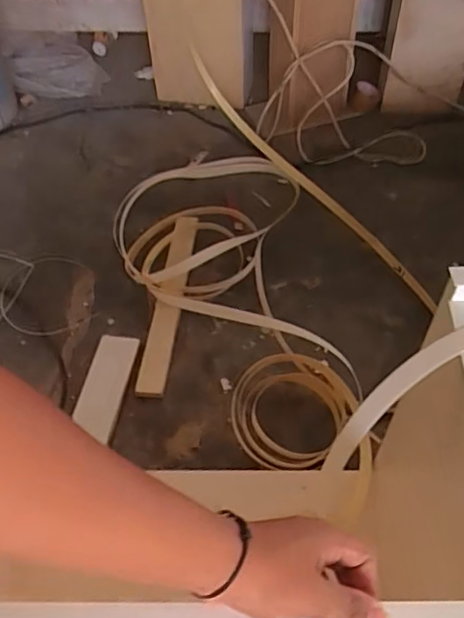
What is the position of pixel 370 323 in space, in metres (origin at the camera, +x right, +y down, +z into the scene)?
(0.313, 0.032, 1.245)

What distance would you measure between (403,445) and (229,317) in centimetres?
40.0

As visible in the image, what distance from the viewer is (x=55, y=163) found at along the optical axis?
1.556 m

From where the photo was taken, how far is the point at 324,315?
1.258 meters

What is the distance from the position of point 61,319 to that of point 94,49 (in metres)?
1.133

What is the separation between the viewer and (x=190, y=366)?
115.2cm

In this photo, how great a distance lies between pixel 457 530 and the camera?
2.798ft

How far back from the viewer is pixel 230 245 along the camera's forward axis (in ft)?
4.068

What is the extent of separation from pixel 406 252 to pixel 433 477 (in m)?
0.735

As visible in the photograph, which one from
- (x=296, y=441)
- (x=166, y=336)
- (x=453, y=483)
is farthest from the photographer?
(x=166, y=336)

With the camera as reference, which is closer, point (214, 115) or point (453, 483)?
point (453, 483)

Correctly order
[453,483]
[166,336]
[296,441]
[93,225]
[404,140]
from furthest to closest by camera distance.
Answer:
[404,140]
[93,225]
[166,336]
[296,441]
[453,483]

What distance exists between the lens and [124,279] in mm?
1241

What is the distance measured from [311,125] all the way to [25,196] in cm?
82.4

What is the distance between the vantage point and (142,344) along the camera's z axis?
45.80 inches

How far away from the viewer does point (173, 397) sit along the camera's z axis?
3.632ft

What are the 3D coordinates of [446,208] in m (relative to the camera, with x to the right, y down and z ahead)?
(0.567, -0.266, 1.443)

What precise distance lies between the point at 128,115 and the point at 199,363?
0.933m

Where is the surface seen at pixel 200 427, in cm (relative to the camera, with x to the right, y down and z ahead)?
(-5.6, 22.1, 106.7)

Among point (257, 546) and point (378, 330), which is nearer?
point (257, 546)

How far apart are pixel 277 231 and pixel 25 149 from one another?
77.4 centimetres

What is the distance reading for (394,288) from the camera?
49.57 inches

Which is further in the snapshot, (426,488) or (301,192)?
(301,192)
